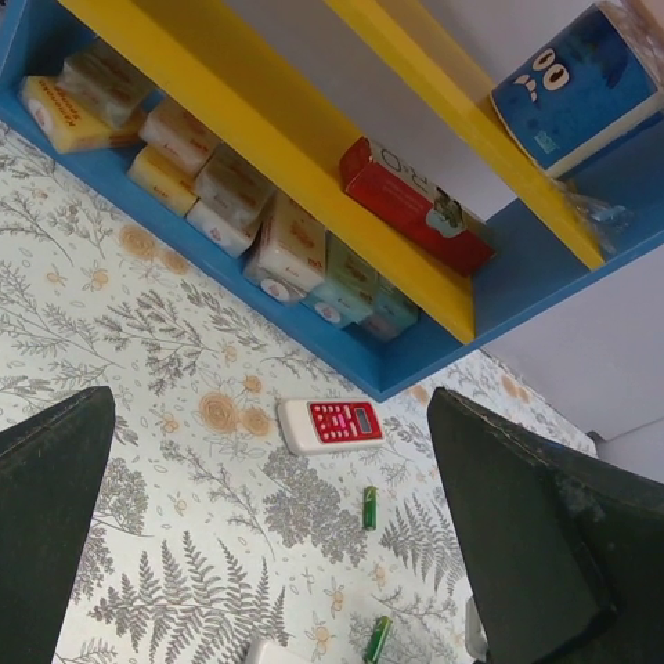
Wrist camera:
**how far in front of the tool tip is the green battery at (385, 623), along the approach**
Roughly 27 millimetres

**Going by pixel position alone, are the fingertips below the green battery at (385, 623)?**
No

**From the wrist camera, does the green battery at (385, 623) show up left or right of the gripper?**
Right

